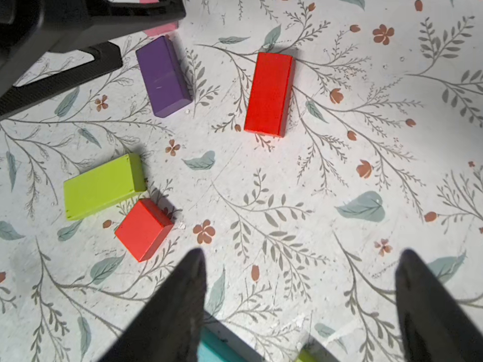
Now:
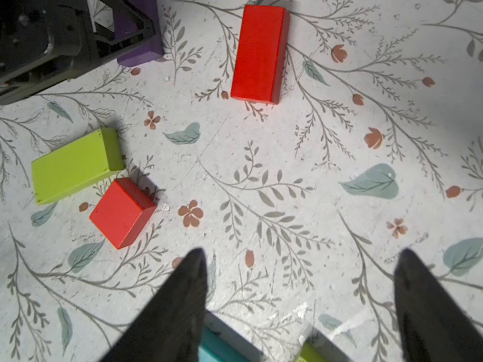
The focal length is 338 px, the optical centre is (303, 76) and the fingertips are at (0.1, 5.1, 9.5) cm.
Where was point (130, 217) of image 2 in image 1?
[151, 234]
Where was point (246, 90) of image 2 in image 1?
[257, 124]
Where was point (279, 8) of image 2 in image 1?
[286, 55]
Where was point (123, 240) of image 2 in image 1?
[143, 255]
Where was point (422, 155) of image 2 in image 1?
[404, 184]
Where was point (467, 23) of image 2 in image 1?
[442, 75]
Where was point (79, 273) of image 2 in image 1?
[100, 285]
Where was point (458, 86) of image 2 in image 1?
[434, 127]
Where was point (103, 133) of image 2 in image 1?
[130, 158]
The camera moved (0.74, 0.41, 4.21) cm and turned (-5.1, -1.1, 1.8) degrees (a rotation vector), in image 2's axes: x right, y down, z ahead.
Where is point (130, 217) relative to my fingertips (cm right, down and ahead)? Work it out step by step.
Same point in image 1: (151, 234)
Lens distortion: small
With the camera's turn undone = (151, 234) rotated by (5.1, 1.1, -1.8) degrees = (168, 202)
Parallax in x = 168 - 130 = 38 px
Pixels from centre = 168 - 303 = -135 px
Depth = (focal length * move right - pixels from centre * move ahead) / parallax = (338 * 0.74 - (-135) * 4.21) / 38 = (250.12 - (-568.35)) / 38 = 818.47 / 38 = 21.5 cm
Right of the camera ~ -11.0 cm
Down from the camera ~ 8.4 cm
From the fingertips = (right, down, depth) - fingertips = (-11.0, 8.4, 21.5) - (0.1, 5.1, 9.5) = (-11.1, 3.3, 12.0) cm
Between the fingers? no
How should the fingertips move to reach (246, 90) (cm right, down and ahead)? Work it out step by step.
Same point in image 1: (257, 124)
Lens distortion: small
With the camera's turn undone = (257, 124) rotated by (5.1, 1.1, -1.8) degrees = (265, 95)
Parallax in x = 265 - 246 = 19 px
Pixels from centre = 265 - 303 = -38 px
Depth = (focal length * move right - pixels from centre * move ahead) / parallax = (338 * 0.74 - (-38) * 4.21) / 19 = (250.12 - (-159.98)) / 19 = 410.1 / 19 = 21.6 cm
Right of the camera = (x - centre x) * depth / focal length = (246 - 303) * 21.6 / 338 = -3.6 cm
Down from the camera = (y - centre y) * depth / focal length = (90 - 76) * 21.6 / 338 = 0.9 cm
From the fingertips = (right, down, depth) - fingertips = (-3.6, 0.9, 21.6) - (0.1, 5.1, 9.5) = (-3.7, -4.2, 12.1) cm
Between the fingers? no
